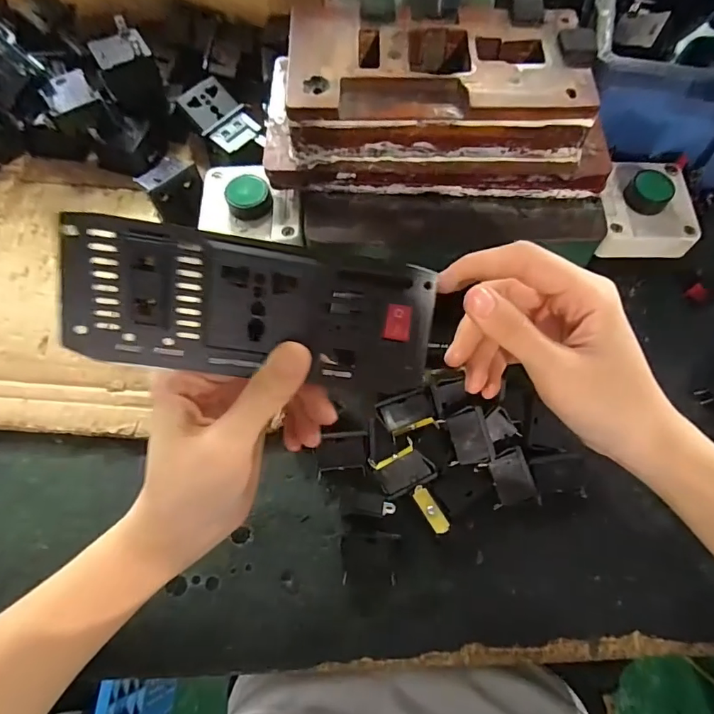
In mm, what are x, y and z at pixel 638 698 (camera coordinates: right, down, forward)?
(538, 654, 835)

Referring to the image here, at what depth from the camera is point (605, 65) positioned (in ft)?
1.058

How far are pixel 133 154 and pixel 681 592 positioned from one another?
0.492 m

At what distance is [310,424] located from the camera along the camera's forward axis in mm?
223

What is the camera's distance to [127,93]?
0.396 metres

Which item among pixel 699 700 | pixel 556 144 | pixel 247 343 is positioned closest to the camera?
pixel 247 343

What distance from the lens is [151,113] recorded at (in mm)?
404

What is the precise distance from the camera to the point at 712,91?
1.028ft

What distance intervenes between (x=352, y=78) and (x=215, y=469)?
0.234 metres

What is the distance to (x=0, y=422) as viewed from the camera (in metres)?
0.325

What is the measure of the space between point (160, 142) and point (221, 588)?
13.61 inches

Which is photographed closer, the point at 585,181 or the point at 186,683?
the point at 585,181

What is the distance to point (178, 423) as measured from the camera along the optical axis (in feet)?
0.688

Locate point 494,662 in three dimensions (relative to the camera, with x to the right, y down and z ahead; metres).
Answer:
(0.079, 0.175, 0.258)

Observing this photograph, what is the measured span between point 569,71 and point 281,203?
0.192 meters

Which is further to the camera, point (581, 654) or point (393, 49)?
point (393, 49)

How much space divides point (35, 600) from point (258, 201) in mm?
254

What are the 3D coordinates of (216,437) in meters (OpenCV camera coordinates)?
(-0.055, 0.033, 0.193)

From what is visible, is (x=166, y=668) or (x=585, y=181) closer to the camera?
(x=166, y=668)

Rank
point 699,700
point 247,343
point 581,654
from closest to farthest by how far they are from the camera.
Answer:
point 247,343
point 581,654
point 699,700

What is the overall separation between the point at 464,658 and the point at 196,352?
22.3cm

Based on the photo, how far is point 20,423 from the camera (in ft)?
1.062

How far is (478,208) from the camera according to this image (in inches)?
12.34
